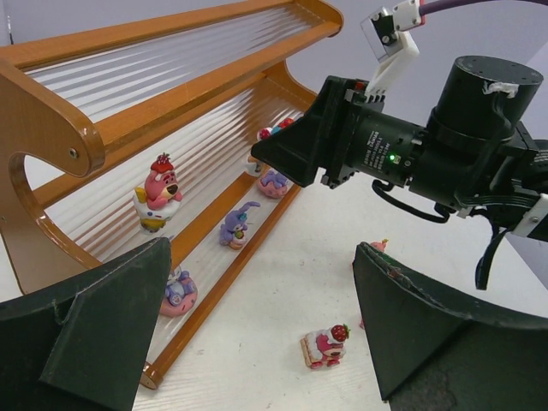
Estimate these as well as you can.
Find the purple bunny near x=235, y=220 in the camera frame (x right, y down, z forward) and report its coordinates in mm. Answer: [-55, 17, 505]
Where is the strawberry cake toy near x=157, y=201 located with respect to the camera? Answer as x, y, z in mm, with axes x right, y down, z forward. Answer: [-96, -6, 282]
